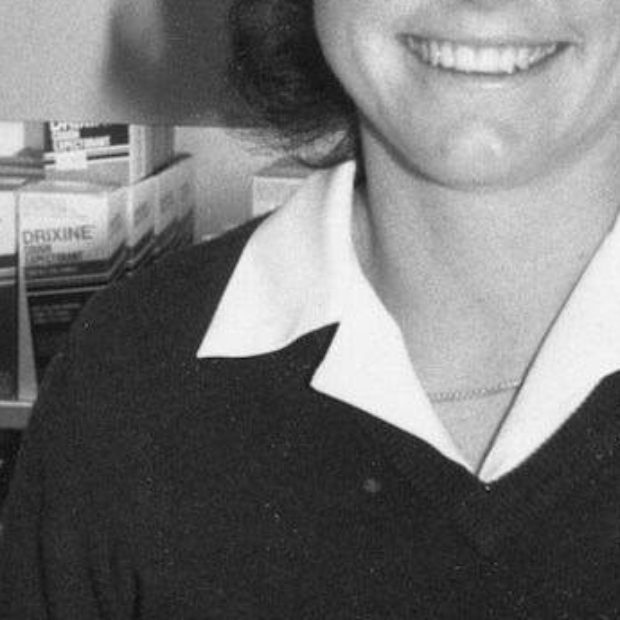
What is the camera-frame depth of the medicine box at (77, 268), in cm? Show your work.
Edges: (36, 181), (36, 389)
Physical size across the view ≈ 22.7 cm
Size in the image = 389 - 181 = 208 px
Focal length ≈ 2280 px
Distance = focal length · physical size / size in the image = 2280 · 22.7 / 208 = 248.8 cm
